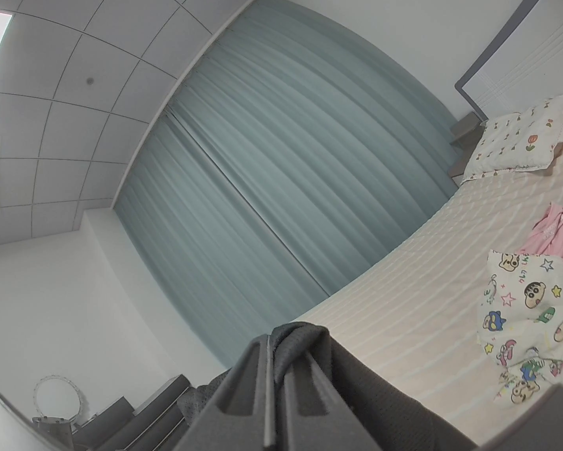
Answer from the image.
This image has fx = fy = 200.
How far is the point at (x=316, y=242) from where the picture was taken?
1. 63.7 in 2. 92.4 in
1
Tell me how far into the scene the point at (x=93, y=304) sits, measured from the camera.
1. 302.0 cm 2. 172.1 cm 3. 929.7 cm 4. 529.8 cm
2
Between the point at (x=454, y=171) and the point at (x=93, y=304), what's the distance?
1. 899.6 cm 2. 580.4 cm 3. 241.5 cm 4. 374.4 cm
4
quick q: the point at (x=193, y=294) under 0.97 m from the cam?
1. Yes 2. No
2
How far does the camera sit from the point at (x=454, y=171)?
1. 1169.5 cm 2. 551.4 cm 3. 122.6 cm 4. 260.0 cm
3
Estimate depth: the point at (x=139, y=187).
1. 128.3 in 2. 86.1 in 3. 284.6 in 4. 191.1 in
2
